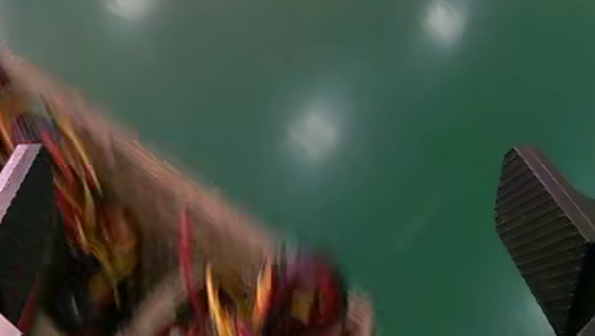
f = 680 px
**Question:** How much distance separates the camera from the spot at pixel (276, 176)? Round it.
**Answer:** ~1.4 metres

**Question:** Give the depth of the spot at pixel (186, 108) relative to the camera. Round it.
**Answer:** ~1.5 metres

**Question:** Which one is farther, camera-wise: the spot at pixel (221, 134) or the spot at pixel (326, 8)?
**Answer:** the spot at pixel (326, 8)

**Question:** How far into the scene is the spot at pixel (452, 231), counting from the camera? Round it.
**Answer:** ~1.4 metres

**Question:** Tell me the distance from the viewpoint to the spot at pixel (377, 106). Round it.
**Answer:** ~1.6 metres

